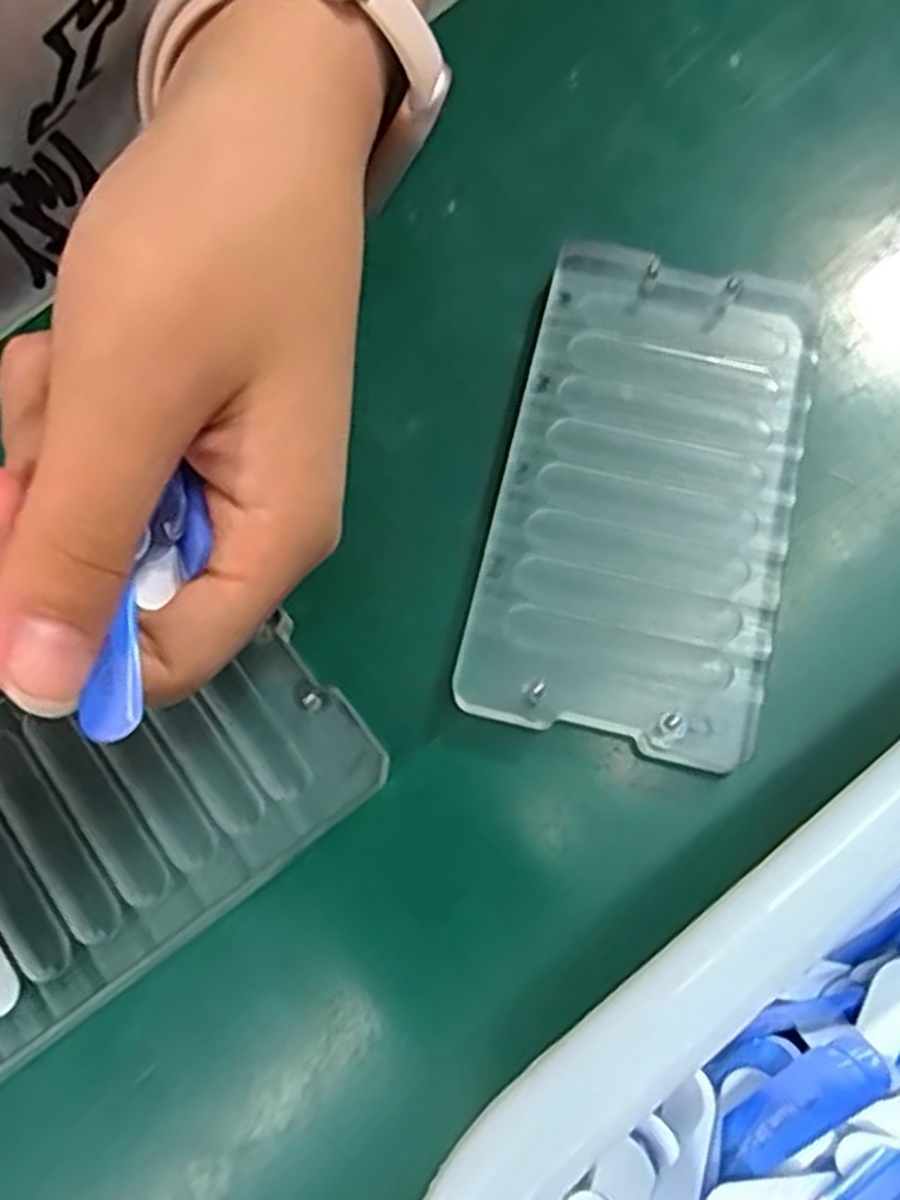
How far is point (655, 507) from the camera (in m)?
0.216
